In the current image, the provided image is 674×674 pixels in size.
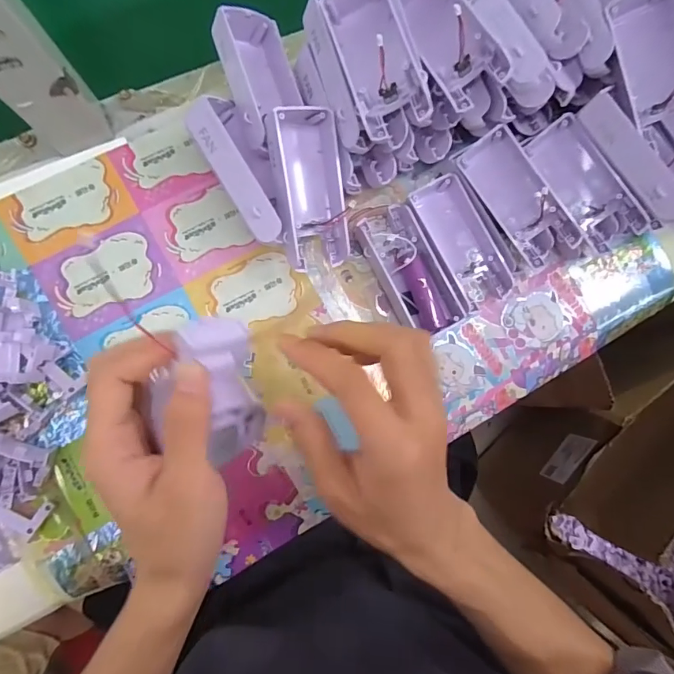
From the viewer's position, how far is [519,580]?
0.890 ft

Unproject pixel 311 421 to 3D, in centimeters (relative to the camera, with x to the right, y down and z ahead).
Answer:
(-1.3, 4.3, 22.8)

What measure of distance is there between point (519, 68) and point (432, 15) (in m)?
0.081

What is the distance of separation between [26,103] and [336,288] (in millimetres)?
237

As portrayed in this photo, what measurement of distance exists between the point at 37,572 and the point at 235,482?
0.153m

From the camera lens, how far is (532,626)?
0.870 ft

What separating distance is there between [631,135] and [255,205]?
0.276 m

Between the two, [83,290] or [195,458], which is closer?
[195,458]

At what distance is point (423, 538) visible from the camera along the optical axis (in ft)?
0.777

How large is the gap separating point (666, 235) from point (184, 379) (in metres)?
0.435

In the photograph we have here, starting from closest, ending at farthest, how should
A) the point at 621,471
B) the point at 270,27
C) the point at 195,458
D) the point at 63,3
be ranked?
the point at 195,458
the point at 270,27
the point at 63,3
the point at 621,471

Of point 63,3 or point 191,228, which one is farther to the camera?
point 63,3

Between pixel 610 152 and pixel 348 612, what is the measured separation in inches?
17.29

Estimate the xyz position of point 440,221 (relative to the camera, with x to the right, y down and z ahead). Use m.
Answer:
(0.089, -0.099, 0.382)

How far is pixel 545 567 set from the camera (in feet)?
2.615

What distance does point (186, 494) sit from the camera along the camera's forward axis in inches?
8.23

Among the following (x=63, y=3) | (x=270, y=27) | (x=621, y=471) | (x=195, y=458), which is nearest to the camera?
(x=195, y=458)

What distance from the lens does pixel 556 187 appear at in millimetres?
374

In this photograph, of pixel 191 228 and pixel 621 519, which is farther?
pixel 621 519

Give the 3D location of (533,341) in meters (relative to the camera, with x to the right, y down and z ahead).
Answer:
(0.170, 0.004, 0.380)

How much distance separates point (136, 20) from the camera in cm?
62.4

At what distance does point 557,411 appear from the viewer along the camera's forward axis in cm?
85.8

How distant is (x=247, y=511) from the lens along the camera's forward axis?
1.155 ft
